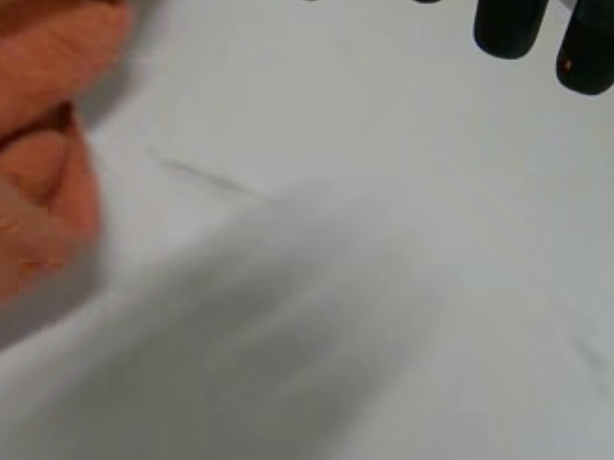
### What distance separates the point at (248, 88) from the camera in centimeters? Round it. Just the number.
37

### What's the range from the camera to the point at (484, 252) in centimeters? Round it. Just the number.
38

### By what amount is the point at (296, 12) deeper than the point at (99, 252) in centimeters? Round it. Just the number.
17

